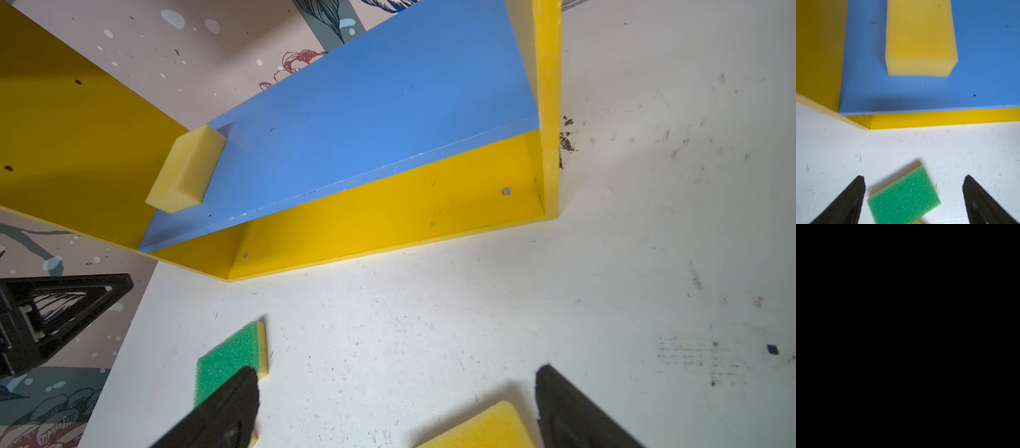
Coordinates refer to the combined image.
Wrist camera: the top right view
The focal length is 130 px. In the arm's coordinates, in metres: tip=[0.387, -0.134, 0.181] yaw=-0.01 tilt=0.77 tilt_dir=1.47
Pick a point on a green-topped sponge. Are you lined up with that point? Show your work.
Green-topped sponge: at (905, 196)
Spot straight below the gripper: (904, 162)
Error right in the image: about 0.001 m
Error up in the image: about -0.050 m
Image right, in the arm's axes = (cos(yaw), sin(yaw)) = (cos(-0.01), sin(-0.01)) = (1.000, -0.010)
Image up, in the arm's axes = (-sin(yaw), cos(yaw)) = (0.010, 1.000)
Move = error right * image right + error up * image up = 0.001 * (1.000, -0.010) + (-0.050) * (0.010, 1.000) = (0.001, -0.050) m
Target = tip + move = (0.387, -0.134) + (0.001, -0.050) = (0.388, -0.184) m
Distance to move = sqrt(0.001^2 + (-0.050)^2) = 0.050 m
Lined up (within 0.02 m)? 0.050 >= 0.02, so no
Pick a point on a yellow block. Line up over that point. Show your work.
Yellow block: at (920, 38)
Spot straight below the gripper: (904, 162)
Error right in the image: about 0.009 m
Error up in the image: about 0.121 m
Image right, in the arm's axes = (cos(yaw), sin(yaw)) = (cos(-0.01), sin(-0.01)) = (1.000, -0.010)
Image up, in the arm's axes = (-sin(yaw), cos(yaw)) = (0.010, 1.000)
Move = error right * image right + error up * image up = 0.009 * (1.000, -0.010) + 0.121 * (0.010, 1.000) = (0.010, 0.121) m
Target = tip + move = (0.387, -0.134) + (0.010, 0.121) = (0.397, -0.013) m
Distance to move = sqrt(0.010^2 + 0.121^2) = 0.121 m
Lined up before the move (within 0.02 m)? 0.121 >= 0.02, so no
